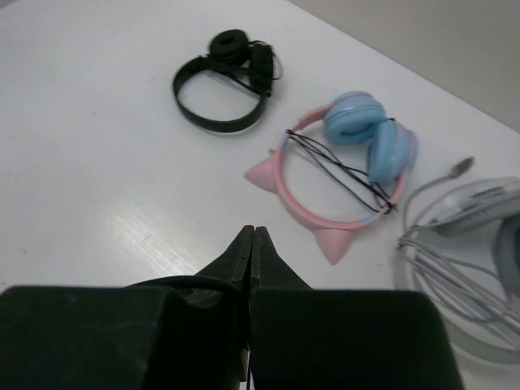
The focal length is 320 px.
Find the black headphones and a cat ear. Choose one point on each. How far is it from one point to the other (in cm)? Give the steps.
Black headphones: pixel (231, 49), depth ≈ 48.3 cm
Cat ear: pixel (261, 175), depth ≈ 43.6 cm
Offset across the image ≈ 20.0 cm
Depth offset = 48.3 - 43.6 = 4.7 cm
Total distance = √(offset across the image² + depth offset²) = √(20.0² + 4.7²) = 20.5 cm
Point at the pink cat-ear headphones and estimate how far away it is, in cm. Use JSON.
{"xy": [354, 119], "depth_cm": 42.5}
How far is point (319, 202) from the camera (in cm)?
44.1
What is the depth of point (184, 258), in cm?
39.1
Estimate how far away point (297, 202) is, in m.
0.412
